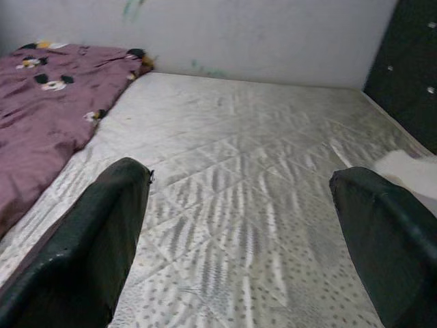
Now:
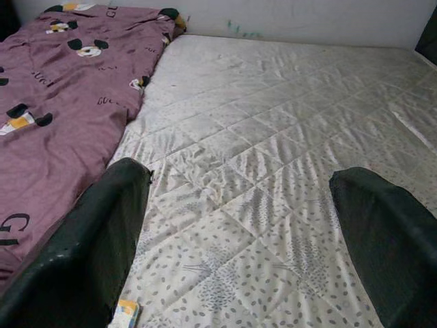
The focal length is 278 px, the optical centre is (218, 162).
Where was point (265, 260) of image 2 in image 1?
[173, 284]
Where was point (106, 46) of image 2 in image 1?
[72, 81]
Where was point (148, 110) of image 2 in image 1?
[98, 141]
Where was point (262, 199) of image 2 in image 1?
[185, 225]
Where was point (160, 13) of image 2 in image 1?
[128, 52]
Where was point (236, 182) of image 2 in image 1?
[164, 210]
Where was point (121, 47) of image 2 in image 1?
[86, 82]
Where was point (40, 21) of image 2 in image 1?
[13, 57]
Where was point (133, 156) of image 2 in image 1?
[71, 183]
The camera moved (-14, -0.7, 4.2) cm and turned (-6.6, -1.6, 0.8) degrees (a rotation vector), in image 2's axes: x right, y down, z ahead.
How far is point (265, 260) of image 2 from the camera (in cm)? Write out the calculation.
Match in image 1: (173, 284)
Lens distortion: small
With the camera's turn undone = (173, 284) rotated by (6.6, 1.6, -0.8) degrees = (184, 248)
Shift in x = 184 - 265 = -81 px
Pixels from centre = 184 - 218 = -34 px
Depth = (focal length * move right - pixels from centre * move ahead) / shift = (278 * (-14) - (-34) * 4.2) / (-81) = (-3892 - (-142.8)) / (-81) = -3749.2 / (-81) = 46.3 cm
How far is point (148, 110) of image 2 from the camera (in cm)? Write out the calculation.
Match in image 1: (98, 141)
Lens distortion: small
With the camera's turn undone = (98, 141) rotated by (6.6, 1.6, -0.8) degrees = (105, 110)
Shift in x = 105 - 148 = -43 px
Pixels from centre = 105 - 218 = -113 px
Depth = (focal length * move right - pixels from centre * move ahead) / shift = (278 * (-14) - (-113) * 4.2) / (-43) = (-3892 - (-474.6)) / (-43) = -3417.4 / (-43) = 79.5 cm
